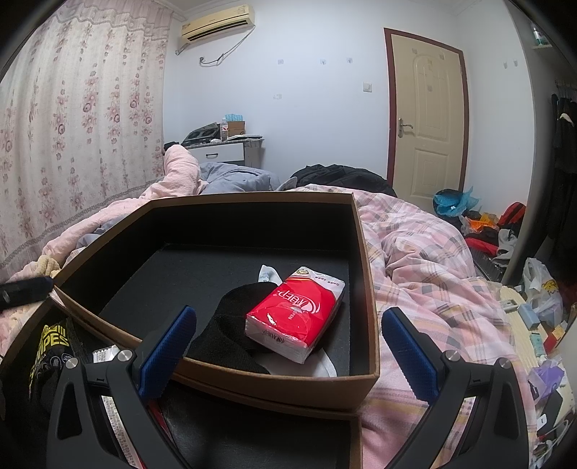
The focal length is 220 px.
closer to camera: point <259, 88> or point <330, 287>? Use a full sentence. Comparing point <259, 88> and point <330, 287>, the smaller distance from the camera belongs to point <330, 287>.
Depth estimate for point <252, 215>, please. No need to be exact. Use a full sentence. From where the picture was taken, point <252, 215> is about 31 cm away.
Which is nearer to us in this shot, point <409, 286> or point <320, 57>? Use a full sentence. Between point <320, 57> and point <409, 286>, the nearer to the camera turns out to be point <409, 286>.
does point <330, 244> exceed 69 cm in distance from the camera
Yes or no? No
